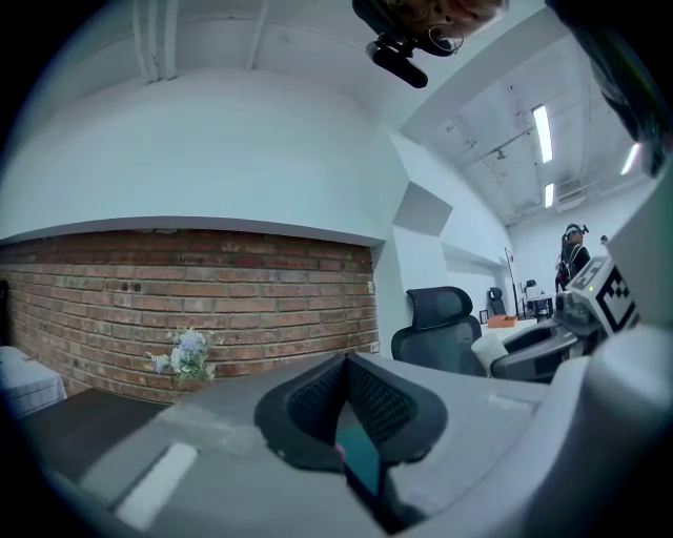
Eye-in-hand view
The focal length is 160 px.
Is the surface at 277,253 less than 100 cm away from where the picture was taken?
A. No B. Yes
B. Yes
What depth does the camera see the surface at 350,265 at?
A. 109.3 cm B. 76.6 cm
B. 76.6 cm
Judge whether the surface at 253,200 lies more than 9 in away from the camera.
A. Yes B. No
A. Yes
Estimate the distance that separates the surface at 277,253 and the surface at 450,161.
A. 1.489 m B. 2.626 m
B. 2.626 m
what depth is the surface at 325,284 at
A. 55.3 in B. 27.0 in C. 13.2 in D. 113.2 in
B. 27.0 in
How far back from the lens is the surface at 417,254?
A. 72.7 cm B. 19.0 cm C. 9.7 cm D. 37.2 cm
A. 72.7 cm
